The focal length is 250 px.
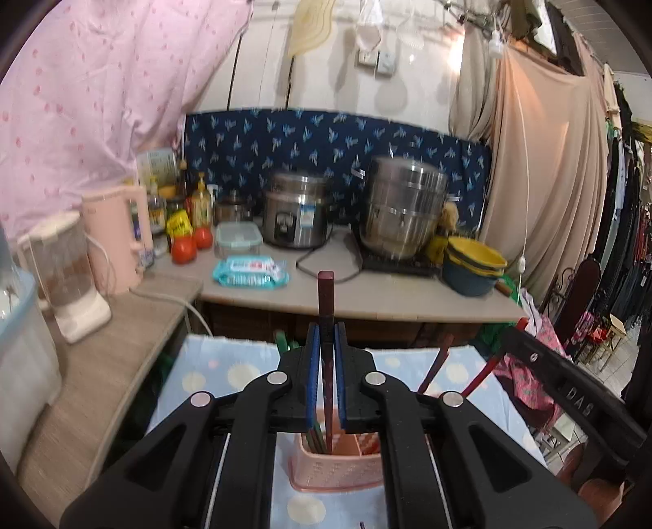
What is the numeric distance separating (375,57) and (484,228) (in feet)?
3.122

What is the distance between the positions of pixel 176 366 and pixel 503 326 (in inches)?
42.80

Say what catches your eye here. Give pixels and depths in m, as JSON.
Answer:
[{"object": "pink perforated holder", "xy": [334, 467], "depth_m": 0.193}, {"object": "dark red chopstick", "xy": [326, 309], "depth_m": 0.109}]

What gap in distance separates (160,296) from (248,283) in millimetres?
231

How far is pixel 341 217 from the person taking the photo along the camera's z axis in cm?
115.1

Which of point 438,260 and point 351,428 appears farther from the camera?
point 438,260

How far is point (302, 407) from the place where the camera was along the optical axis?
0.227 feet

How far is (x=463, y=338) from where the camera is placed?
2.762 ft

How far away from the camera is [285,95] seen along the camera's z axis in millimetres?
953

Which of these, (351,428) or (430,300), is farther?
(430,300)

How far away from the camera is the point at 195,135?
92.3 cm

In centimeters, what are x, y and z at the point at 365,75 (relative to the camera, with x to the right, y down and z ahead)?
(18.1, -88.5, 92.0)

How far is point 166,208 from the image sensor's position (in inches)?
30.32

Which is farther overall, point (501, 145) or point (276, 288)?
point (501, 145)

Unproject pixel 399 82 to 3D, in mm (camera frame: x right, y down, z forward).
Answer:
(352, -871, 934)

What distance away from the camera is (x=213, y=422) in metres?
0.060

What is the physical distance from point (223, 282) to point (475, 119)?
1.266 meters

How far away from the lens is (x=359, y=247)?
87.1 centimetres
